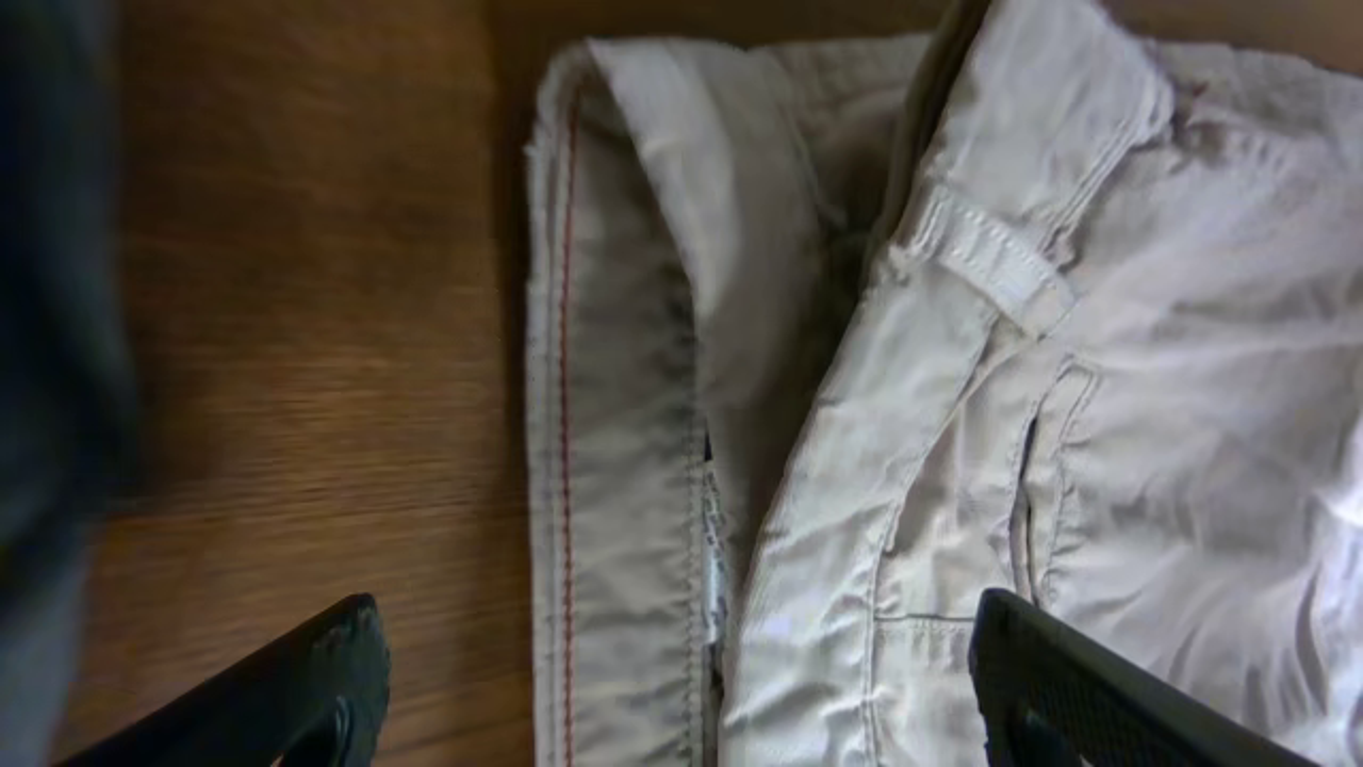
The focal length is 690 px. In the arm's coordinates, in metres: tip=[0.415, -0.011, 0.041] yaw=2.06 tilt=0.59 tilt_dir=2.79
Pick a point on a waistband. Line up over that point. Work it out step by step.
Waistband: at (642, 429)
Going straight down, the gripper lands at: (558, 524)
Error right in the picture ~ 0.019 m
Error up in the picture ~ 0.018 m
Picture right, in the arm's axes = (cos(yaw), sin(yaw)) = (cos(2.06), sin(2.06)) = (-0.470, 0.883)
Picture up, in the arm's axes = (-sin(yaw), cos(yaw)) = (-0.883, -0.470)
Move = error right * picture right + error up * picture up = 0.019 * (-0.470, 0.883) + 0.018 * (-0.883, -0.470) = (-0.025, 0.008) m
Target = tip + move = (0.415, -0.011) + (-0.025, 0.008) = (0.390, -0.003) m
Length of the move = sqrt((-0.025)**2 + 0.008**2) = 0.026 m
Already lined up (within 0.02 m)? 0.026 >= 0.02, so no
